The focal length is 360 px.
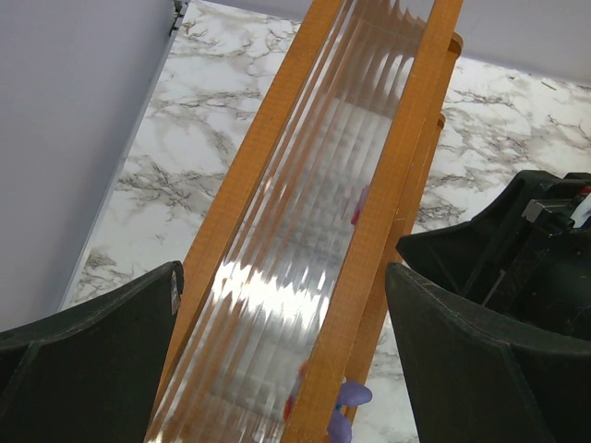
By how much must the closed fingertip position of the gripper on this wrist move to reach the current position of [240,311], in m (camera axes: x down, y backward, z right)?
(0.031, -0.061, -0.027)

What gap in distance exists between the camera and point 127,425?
10.4cm

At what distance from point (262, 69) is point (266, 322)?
19.60 inches

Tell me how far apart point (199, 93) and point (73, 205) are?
0.251m

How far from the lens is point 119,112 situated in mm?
546

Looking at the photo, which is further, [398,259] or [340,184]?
[398,259]

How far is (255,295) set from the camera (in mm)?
213

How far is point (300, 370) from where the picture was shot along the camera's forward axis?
0.199 meters

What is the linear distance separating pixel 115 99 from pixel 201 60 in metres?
0.151

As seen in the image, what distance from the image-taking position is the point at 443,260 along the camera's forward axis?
228 millimetres

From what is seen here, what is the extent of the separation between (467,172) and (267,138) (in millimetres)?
437

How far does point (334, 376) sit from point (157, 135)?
0.479 metres

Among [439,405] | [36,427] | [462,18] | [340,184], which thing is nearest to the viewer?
[36,427]

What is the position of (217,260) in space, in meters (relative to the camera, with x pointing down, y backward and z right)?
(0.020, -0.208, -0.046)

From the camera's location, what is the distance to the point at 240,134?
21.92 inches

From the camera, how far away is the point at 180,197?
52.1 cm

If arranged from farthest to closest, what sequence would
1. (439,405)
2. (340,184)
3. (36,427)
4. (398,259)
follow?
(398,259) > (340,184) > (439,405) > (36,427)

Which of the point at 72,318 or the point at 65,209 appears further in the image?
the point at 65,209

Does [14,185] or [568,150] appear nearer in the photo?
[14,185]

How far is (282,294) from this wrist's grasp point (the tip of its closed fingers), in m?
0.069

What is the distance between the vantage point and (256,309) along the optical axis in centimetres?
21.1

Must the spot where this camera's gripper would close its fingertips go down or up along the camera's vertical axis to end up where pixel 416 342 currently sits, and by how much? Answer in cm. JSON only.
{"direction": "down", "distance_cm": 1.8}

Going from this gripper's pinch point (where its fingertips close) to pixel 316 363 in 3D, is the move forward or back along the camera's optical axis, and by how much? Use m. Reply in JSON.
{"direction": "forward", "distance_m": 0.042}

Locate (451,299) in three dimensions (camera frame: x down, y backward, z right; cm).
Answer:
(2.1, -10.1, 4.3)

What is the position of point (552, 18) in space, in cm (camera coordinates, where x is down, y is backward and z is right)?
(-31.2, -54.0, 38.4)

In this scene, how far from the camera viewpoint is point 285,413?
19.2cm

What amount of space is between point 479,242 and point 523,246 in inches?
1.40
